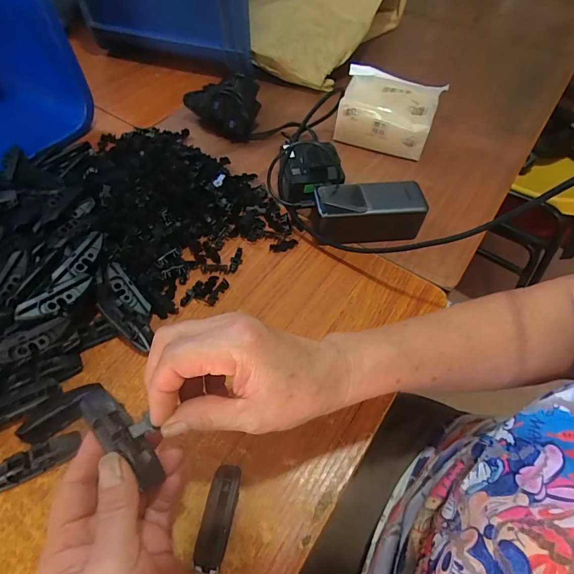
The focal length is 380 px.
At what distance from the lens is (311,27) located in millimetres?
648

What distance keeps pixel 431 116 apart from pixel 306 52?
0.813 feet

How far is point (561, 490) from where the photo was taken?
20.4 centimetres

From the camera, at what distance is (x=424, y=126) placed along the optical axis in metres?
0.523

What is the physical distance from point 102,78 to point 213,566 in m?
0.758

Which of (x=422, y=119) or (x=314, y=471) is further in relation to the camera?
(x=422, y=119)

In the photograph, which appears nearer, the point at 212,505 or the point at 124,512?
the point at 124,512

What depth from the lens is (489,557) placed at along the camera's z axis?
8.00 inches

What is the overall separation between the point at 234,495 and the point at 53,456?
0.157 metres

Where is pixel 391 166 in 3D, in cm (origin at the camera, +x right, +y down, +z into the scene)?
(15.3, -17.6, 55.4)

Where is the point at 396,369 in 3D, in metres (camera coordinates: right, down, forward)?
(0.075, 0.056, 0.259)

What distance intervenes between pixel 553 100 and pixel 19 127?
2.931 ft

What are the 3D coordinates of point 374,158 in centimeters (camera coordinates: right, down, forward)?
(13.1, -19.3, 56.8)

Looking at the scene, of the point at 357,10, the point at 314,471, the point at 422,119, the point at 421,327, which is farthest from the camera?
the point at 357,10

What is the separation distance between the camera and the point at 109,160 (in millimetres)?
490

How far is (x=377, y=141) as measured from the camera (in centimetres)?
55.6

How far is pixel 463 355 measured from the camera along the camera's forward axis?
0.909 ft

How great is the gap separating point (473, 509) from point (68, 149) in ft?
2.012

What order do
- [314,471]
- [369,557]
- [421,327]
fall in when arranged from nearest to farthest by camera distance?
1. [421,327]
2. [314,471]
3. [369,557]

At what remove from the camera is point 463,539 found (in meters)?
0.226

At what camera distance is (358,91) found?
53.1 cm

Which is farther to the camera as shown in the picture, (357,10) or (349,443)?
(357,10)
